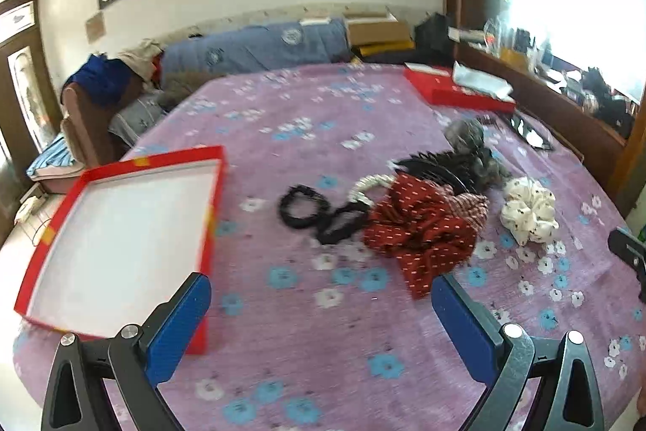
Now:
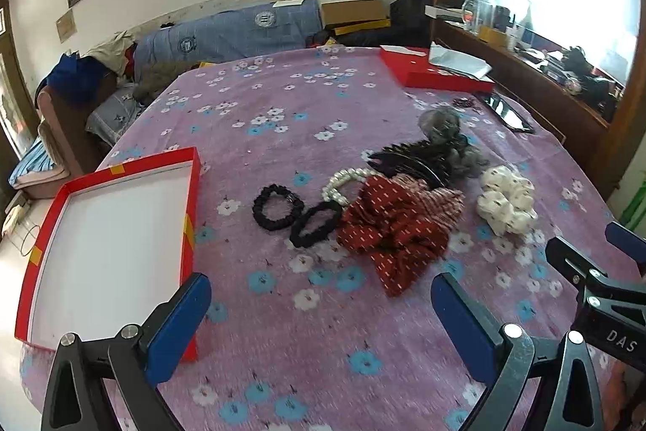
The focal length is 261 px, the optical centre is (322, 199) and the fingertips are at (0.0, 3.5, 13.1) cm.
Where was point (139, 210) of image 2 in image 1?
[159, 203]
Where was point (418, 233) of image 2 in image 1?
[447, 229]
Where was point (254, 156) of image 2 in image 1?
[281, 159]
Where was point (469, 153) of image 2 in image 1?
[493, 164]
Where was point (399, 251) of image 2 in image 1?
[426, 250]
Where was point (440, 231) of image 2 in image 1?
[469, 228]
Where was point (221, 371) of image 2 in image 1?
[230, 366]
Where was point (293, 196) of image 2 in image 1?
[319, 197]
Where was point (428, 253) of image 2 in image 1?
[456, 251]
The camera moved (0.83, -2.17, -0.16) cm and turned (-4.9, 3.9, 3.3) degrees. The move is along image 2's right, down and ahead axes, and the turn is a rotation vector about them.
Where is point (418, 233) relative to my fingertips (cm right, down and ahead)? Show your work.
In image 1: (447, 229)
Lens distortion: small
With the camera's turn undone = (447, 229) rotated by (4.9, -3.9, -3.3) degrees = (426, 200)
Disparity in y = 200 - 233 = -33 px
Pixels from centre = 200 - 199 = 1 px
Depth = (focal length * move down - pixels from centre * move ahead) / disparity = (261 * (-2.17) - 1 * (-0.16)) / (-33) = (-566.37 - (-0.16)) / (-33) = -566.21 / (-33) = 17.2 cm
Right of the camera ≈ 6.7 cm
Down from the camera ≈ 2.4 cm
From the fingertips = (right, down, depth) - fingertips = (6.7, 2.4, 17.2) - (0.0, 3.5, 13.1) = (6.7, -1.1, 4.1) cm
Would the fingertips close on that exact spot? no
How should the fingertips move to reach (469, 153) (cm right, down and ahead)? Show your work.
In image 1: (493, 164)
Lens distortion: too large to triangulate
Depth ≈ 26.4 cm
Right of the camera ≈ 17.1 cm
Down from the camera ≈ -5.3 cm
From the fingertips = (right, down, depth) - fingertips = (17.1, -5.3, 26.4) - (0.0, 3.5, 13.1) = (17.1, -8.8, 13.3) cm
Would the fingertips close on that exact spot? no
